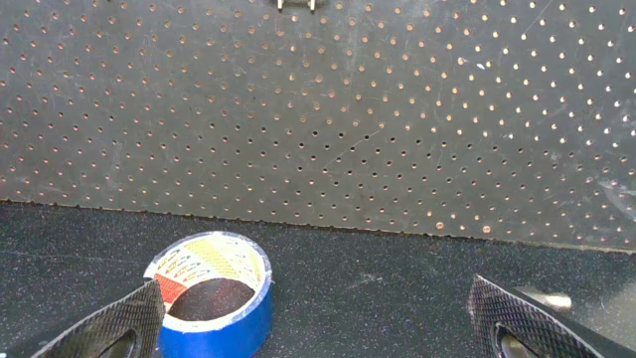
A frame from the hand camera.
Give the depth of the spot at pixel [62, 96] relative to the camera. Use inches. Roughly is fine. around 13 in
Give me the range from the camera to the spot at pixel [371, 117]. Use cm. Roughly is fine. around 31 cm
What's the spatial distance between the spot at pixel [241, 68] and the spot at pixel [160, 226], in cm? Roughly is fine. around 19 cm
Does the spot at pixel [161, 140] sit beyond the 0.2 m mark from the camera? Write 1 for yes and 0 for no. 1
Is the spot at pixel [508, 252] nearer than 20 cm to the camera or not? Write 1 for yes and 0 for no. 0
